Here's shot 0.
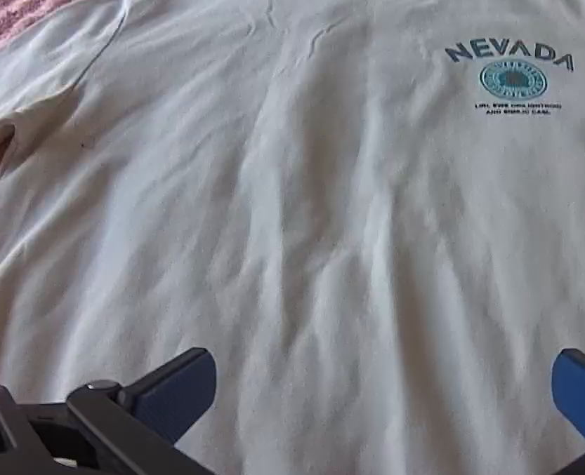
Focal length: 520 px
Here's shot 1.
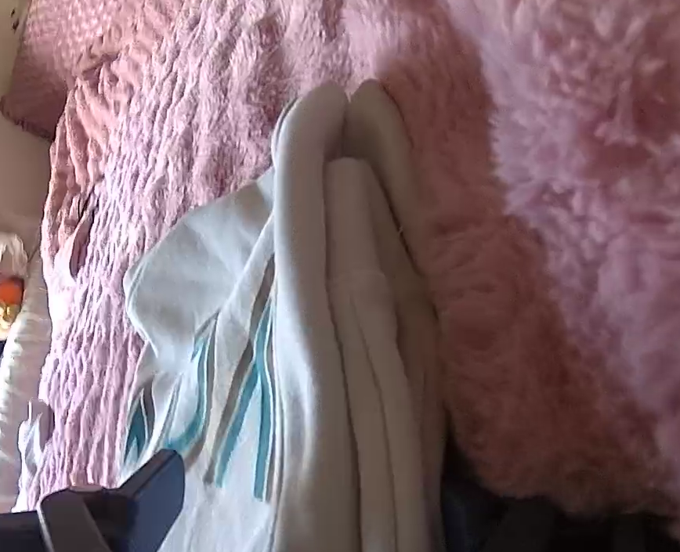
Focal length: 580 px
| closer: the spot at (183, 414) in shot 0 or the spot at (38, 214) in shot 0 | the spot at (183, 414) in shot 0 |
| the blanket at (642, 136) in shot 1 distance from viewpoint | 8 centimeters |
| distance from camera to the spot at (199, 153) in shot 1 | 43 centimeters |
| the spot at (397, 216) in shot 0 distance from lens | 25 centimeters |
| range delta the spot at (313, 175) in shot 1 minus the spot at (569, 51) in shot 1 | 4 centimeters |
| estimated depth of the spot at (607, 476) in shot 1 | 8 centimeters |
